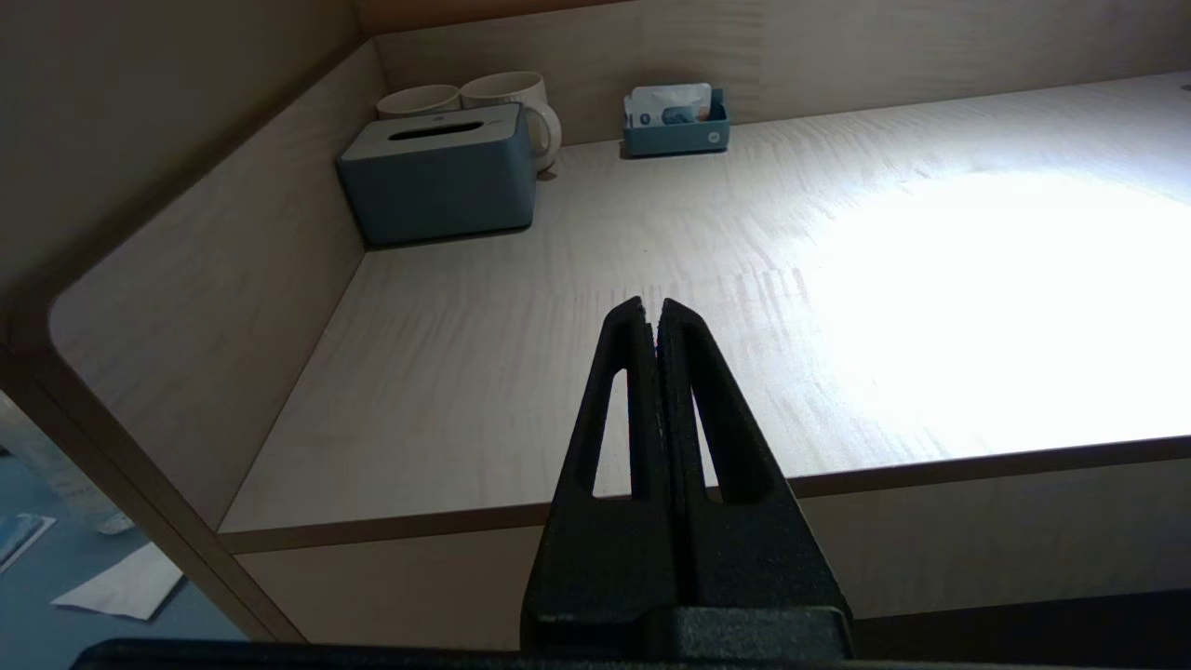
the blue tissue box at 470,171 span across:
12 centimetres
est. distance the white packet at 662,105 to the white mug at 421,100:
27 centimetres
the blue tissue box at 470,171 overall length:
18 centimetres
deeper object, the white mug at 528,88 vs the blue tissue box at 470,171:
the white mug
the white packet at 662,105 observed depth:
68 centimetres
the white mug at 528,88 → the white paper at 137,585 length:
64 centimetres
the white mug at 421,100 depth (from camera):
67 centimetres
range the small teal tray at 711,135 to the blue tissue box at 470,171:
28 centimetres
